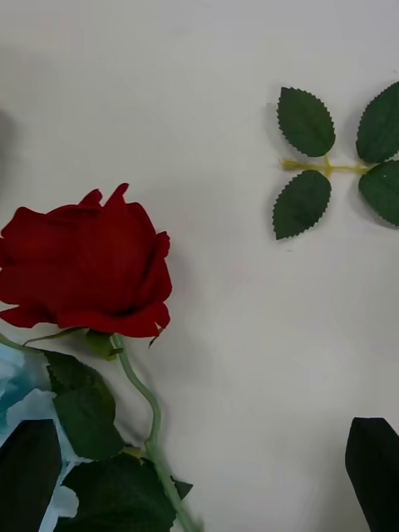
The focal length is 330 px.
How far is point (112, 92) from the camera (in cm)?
21.2
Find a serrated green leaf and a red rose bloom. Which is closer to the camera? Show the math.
Serrated green leaf: at (303, 120), depth ≈ 19.3 cm
Red rose bloom: at (112, 267), depth ≈ 14.7 cm
Depths: 14.7 < 19.3
Closer to the camera: red rose bloom
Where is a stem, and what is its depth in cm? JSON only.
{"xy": [151, 445], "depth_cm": 19.2}
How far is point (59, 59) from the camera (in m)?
0.217
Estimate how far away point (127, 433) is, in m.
0.195
